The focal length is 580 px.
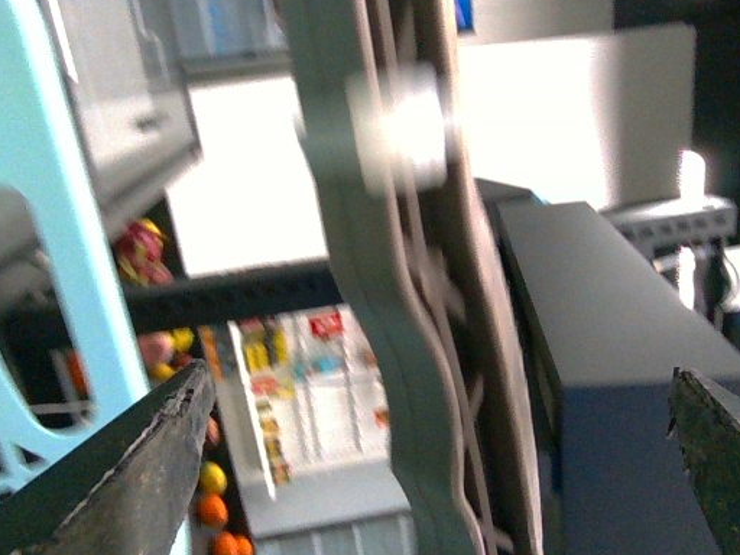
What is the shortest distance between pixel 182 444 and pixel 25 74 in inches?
7.37

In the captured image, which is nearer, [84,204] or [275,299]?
[84,204]

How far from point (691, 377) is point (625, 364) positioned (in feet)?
0.742

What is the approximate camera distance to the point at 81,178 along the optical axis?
0.237 meters

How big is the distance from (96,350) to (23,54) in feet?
0.385

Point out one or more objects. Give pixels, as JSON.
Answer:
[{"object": "pale blue basket", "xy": [15, 270]}, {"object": "grey strut", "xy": [390, 285]}]

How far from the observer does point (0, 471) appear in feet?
0.843

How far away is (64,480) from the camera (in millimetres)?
72

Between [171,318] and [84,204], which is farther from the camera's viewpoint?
[171,318]

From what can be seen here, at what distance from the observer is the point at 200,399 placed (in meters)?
0.095

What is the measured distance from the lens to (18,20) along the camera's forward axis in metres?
0.208

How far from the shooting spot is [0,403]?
240 mm

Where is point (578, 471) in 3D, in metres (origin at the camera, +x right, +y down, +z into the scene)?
(0.110, 0.102, 0.301)

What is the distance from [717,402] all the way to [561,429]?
0.224 m

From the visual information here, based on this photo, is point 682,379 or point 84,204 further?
point 84,204

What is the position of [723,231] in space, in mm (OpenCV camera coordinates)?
(442, -57, 701)

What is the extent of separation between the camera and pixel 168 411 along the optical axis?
3.33 inches

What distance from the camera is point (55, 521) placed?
0.216ft
